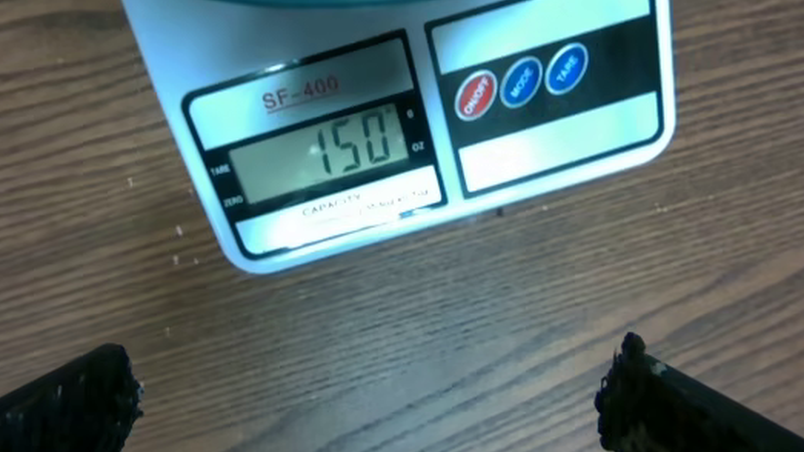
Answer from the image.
How much approach distance remains between the fingertips and the display located at (x=348, y=148)? Measure in m. A rough figure will do. Format: JSON
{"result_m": 0.07}
Lining up with the display located at (x=348, y=148) — what's the left/right and up/down move for the gripper? Measure in m. A rough figure will do. Format: JSON Count right and up as positive.
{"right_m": -0.01, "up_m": 0.02}
